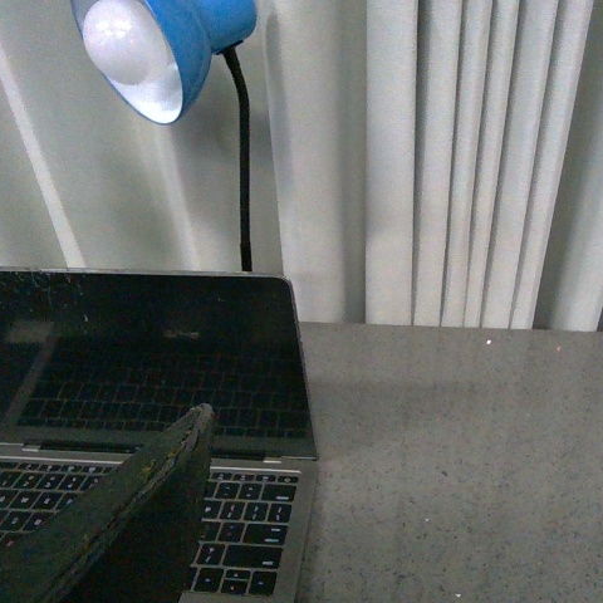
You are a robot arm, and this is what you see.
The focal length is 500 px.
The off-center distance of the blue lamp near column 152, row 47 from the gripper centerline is 16.5 centimeters to the left.
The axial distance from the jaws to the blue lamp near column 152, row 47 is 31.9 centimeters.
